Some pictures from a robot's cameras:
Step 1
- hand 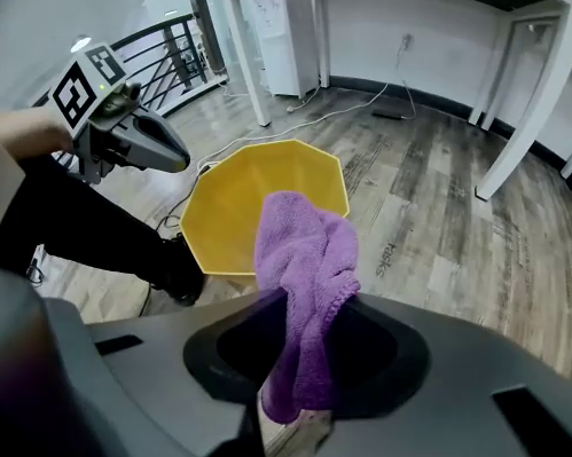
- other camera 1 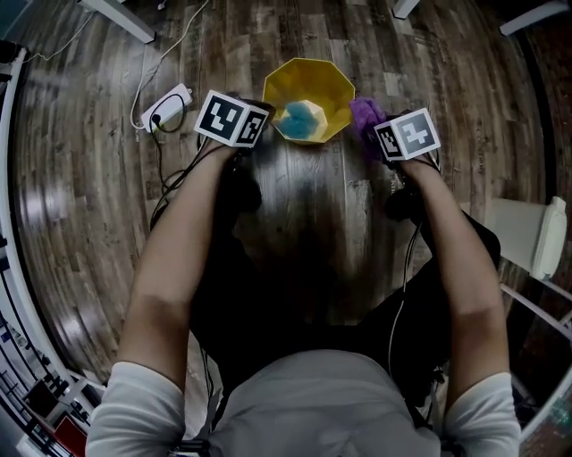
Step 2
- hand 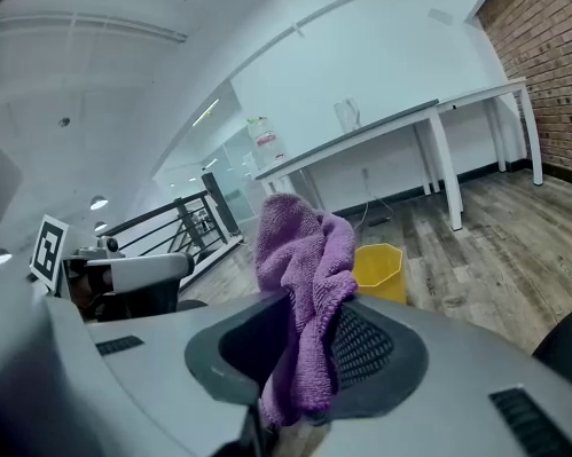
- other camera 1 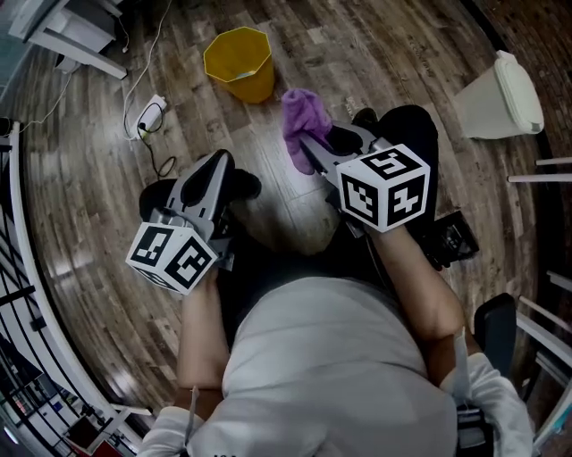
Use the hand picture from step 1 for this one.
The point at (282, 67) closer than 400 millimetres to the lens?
No.
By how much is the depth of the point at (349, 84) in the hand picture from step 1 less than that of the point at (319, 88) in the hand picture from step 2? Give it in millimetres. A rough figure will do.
338 millimetres.
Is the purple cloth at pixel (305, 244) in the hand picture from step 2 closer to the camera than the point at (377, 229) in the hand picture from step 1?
Yes.
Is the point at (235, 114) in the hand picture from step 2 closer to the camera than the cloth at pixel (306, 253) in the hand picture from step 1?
No.
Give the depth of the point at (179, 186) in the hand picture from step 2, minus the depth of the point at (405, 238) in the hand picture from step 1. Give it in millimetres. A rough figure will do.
3615 millimetres.
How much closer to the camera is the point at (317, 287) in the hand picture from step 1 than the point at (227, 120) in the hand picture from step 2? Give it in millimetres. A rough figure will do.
2730 millimetres.
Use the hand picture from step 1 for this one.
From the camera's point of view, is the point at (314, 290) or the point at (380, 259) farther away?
The point at (380, 259).
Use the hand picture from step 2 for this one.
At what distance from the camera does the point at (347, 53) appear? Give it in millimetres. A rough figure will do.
1034 millimetres.
